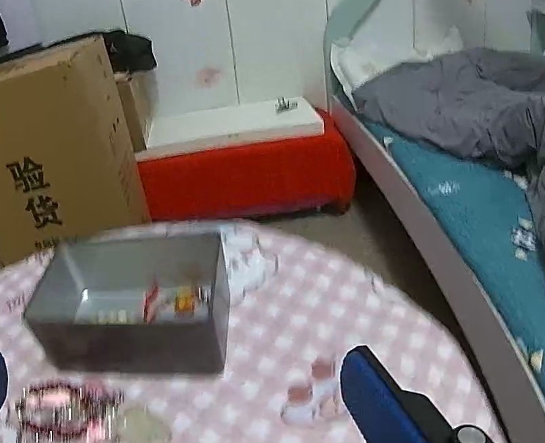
Need the camera-distance difference: the point at [171, 264] minus the point at [134, 403]. In cm, please.
Answer: 7.2 cm
Need the camera-distance difference: the point at [32, 67] minus the point at [12, 399]. In cm, please.
Answer: 56.2 cm
Need the camera-distance difference: the point at [479, 413] minus the point at [370, 379]. In cm, please.
Answer: 15.5 cm
how far apart the point at [32, 67] and the point at [479, 413]
In cm, please.
Answer: 104.8 cm
